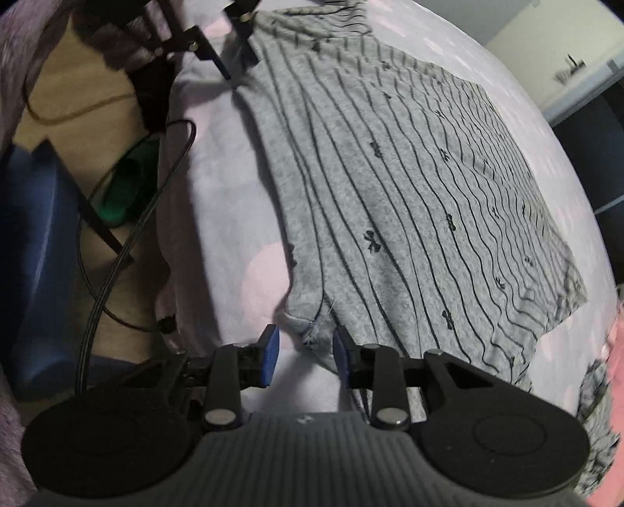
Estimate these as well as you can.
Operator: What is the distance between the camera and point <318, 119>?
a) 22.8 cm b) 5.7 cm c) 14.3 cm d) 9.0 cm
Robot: a
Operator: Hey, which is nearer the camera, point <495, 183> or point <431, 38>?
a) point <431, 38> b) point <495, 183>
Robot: b
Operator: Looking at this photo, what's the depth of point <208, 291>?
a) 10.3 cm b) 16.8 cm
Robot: b
